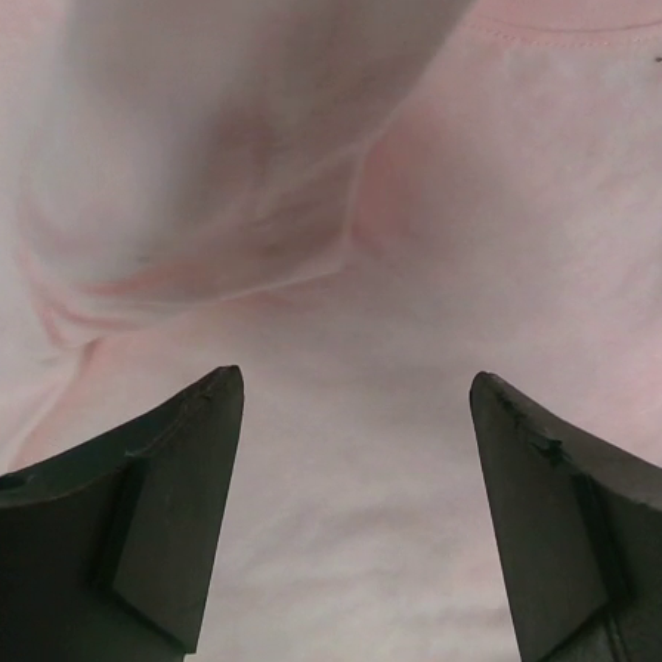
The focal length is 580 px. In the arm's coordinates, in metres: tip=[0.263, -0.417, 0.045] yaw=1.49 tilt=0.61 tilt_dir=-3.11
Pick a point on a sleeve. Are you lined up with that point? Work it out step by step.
Sleeve: at (225, 89)
Going straight down, the gripper lands at: (365, 349)
Offset right in the image ~ -0.038 m
Offset up in the image ~ 0.075 m
Image right, in the arm's axes = (cos(yaw), sin(yaw)) = (cos(1.49), sin(1.49)) = (0.081, 0.997)
Image up, in the arm's axes = (-sin(yaw), cos(yaw)) = (-0.997, 0.081)
Move = offset right * image right + offset up * image up = -0.038 * (0.081, 0.997) + 0.075 * (-0.997, 0.081) = (-0.078, -0.032) m
Target = tip + move = (0.263, -0.417) + (-0.078, -0.032) = (0.185, -0.449) m
Distance to move = sqrt((-0.078)**2 + (-0.032)**2) = 0.084 m
Lined up (within 0.02 m)? 0.084 >= 0.02, so no
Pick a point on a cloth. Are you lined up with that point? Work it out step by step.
Cloth: at (554, 182)
Going straight down, the gripper lands at: (365, 349)
Offset right in the image ~ 0.052 m
Offset up in the image ~ 0.051 m
Image right, in the arm's axes = (cos(yaw), sin(yaw)) = (cos(1.49), sin(1.49)) = (0.081, 0.997)
Image up, in the arm's axes = (-sin(yaw), cos(yaw)) = (-0.997, 0.081)
Move = offset right * image right + offset up * image up = 0.052 * (0.081, 0.997) + 0.051 * (-0.997, 0.081) = (-0.047, 0.056) m
Target = tip + move = (0.263, -0.417) + (-0.047, 0.056) = (0.216, -0.361) m
Distance to move = sqrt((-0.047)**2 + 0.056**2) = 0.073 m
Lined up (within 0.02 m)? 0.073 >= 0.02, so no
